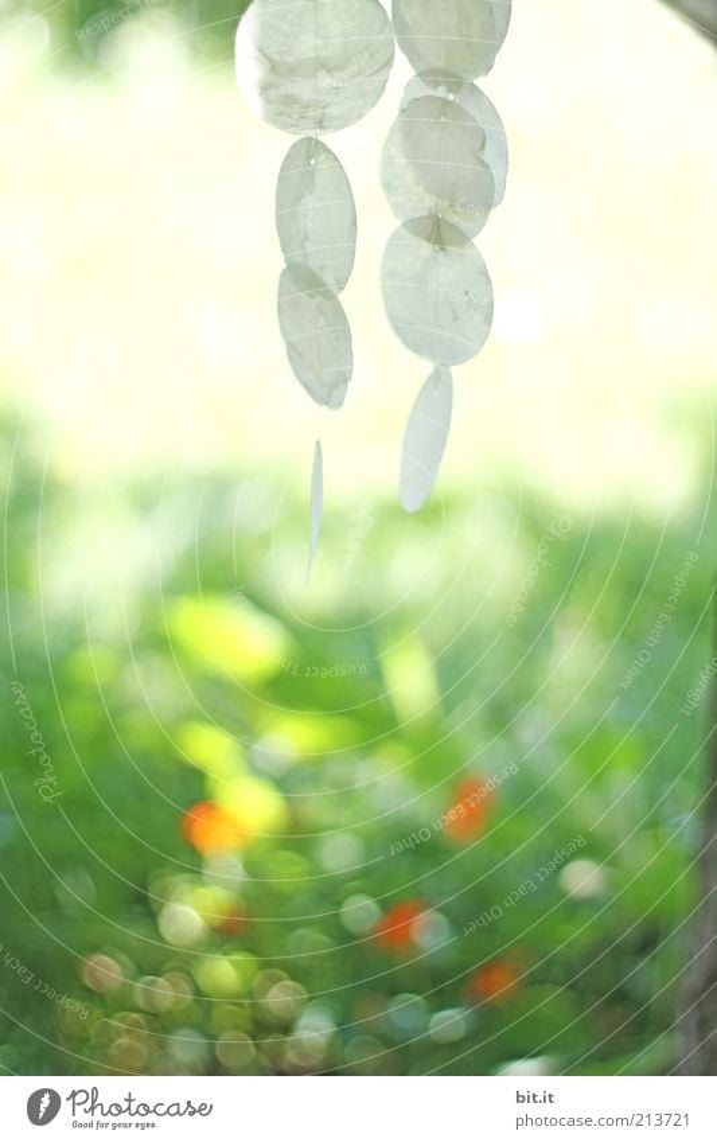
the white shell at x=316, y=213 tip-to-tip length: 1.9 inches
